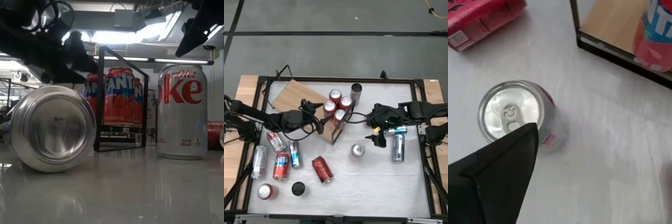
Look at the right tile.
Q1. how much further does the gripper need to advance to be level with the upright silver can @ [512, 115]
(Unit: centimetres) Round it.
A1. Roughly 7 cm.

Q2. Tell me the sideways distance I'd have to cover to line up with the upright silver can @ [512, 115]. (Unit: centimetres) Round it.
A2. Just about 7 cm to the left.

